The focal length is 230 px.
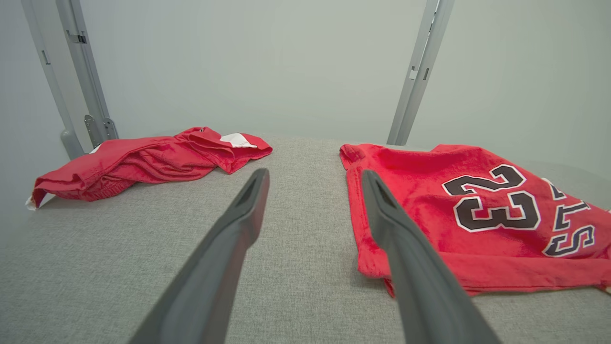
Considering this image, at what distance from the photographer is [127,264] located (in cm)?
20.9

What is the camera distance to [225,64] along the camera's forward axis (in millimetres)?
702

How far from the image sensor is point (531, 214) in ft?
0.769

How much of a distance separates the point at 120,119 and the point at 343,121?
0.780m

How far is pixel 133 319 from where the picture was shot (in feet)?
0.571

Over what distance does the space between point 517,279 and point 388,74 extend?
62.6cm

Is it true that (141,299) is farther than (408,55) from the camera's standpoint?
No

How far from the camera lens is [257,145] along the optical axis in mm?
386

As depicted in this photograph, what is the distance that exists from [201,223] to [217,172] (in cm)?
9.9

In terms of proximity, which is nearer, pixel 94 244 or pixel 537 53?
pixel 94 244

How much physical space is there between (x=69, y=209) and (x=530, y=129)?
117.5 centimetres

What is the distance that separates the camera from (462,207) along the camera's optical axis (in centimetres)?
26.3

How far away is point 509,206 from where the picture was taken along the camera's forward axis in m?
0.241

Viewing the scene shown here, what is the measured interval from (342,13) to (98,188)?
667mm

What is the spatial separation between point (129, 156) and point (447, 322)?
34.9 cm

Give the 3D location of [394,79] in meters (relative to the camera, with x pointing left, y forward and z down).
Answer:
(-0.273, 0.709, -0.260)

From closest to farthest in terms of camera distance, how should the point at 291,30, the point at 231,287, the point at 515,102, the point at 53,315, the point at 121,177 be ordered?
1. the point at 231,287
2. the point at 53,315
3. the point at 121,177
4. the point at 291,30
5. the point at 515,102

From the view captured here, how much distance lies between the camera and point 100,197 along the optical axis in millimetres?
273

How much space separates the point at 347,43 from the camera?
0.665 m

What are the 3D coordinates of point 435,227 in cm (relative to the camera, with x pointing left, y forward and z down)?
(-14.6, 25.6, 7.0)

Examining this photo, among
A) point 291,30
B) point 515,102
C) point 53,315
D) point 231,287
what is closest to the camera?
point 231,287

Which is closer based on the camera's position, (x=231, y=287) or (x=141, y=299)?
(x=231, y=287)

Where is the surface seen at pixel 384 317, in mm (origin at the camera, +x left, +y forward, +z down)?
(-67, 192, 129)
